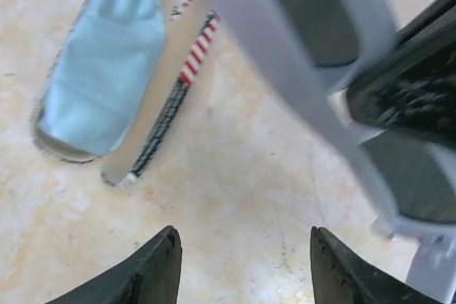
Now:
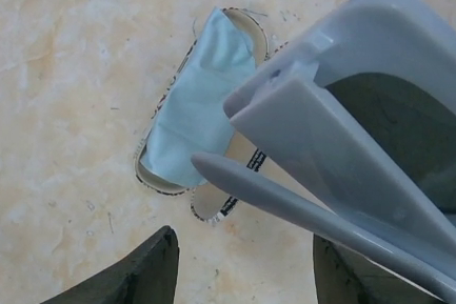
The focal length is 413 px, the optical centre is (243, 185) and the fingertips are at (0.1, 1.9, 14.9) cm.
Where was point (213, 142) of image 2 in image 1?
[121, 102]
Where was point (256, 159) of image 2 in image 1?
[166, 113]
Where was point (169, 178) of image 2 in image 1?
[73, 142]
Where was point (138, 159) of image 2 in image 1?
[34, 122]
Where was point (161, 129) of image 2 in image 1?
[59, 87]
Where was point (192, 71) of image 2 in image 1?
[89, 20]
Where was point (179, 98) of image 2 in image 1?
[77, 52]
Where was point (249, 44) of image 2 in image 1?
out of view
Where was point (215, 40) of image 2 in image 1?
out of view
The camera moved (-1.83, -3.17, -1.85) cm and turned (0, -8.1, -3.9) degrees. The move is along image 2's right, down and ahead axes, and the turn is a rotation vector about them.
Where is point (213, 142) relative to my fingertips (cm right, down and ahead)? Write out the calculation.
Same point in image 1: (121, 102)
Lens distortion: small
With the camera's turn undone = (121, 102) rotated by (0, 8.1, 3.9) degrees = (188, 99)
Disparity in y = 99 - 142 = -43 px
Pixels from centre = 99 - 185 = -86 px
Depth = (focal length × move down - pixels from centre × move ahead) / disparity = (413 × (-3.17) - (-86) × (-1.85)) / (-43) = (-1309.21 - 159.1) / (-43) = -1468.31 / (-43) = 34.1 cm
Right of the camera = (x - centre x) × depth / focal length = (213 - 243) × 34.1 / 413 = -2.5 cm
Down from the camera = (y - centre y) × depth / focal length = (142 - 185) × 34.1 / 413 = -3.6 cm
Offset = (right, down, depth) - fingertips = (-2.5, -3.6, 34.1) - (0.1, 1.9, 14.9) = (-2.6, -5.5, 19.2) cm
If I closed now, would that point be between the fingertips? no
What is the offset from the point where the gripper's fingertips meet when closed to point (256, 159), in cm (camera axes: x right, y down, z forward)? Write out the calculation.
Same point in image 1: (166, 113)
Lens distortion: small
With the camera's turn undone = (166, 113) rotated by (0, 8.1, 3.9) degrees = (230, 111)
Disparity in y = 111 - 159 = -48 px
Pixels from centre = 111 - 185 = -74 px
Depth = (focal length × move down - pixels from centre × move ahead) / disparity = (413 × (-3.17) - (-74) × (-1.85)) / (-48) = (-1309.21 - 136.9) / (-48) = -1446.11 / (-48) = 30.1 cm
Right of the camera = (x - centre x) × depth / focal length = (256 - 243) × 30.1 / 413 = 0.9 cm
Down from the camera = (y - centre y) × depth / focal length = (159 - 185) × 30.1 / 413 = -1.9 cm
Offset = (right, down, depth) - fingertips = (0.9, -1.9, 30.1) - (0.1, 1.9, 14.9) = (0.8, -3.8, 15.2) cm
If I closed now, would that point be between the fingertips? no
